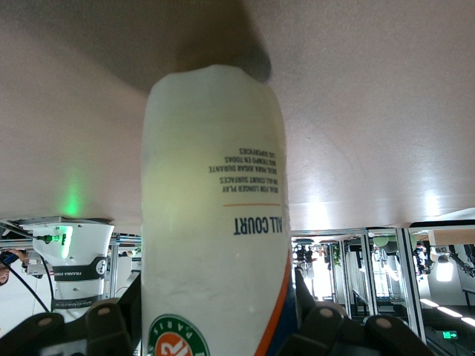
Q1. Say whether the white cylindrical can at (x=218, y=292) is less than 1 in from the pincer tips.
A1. Nope

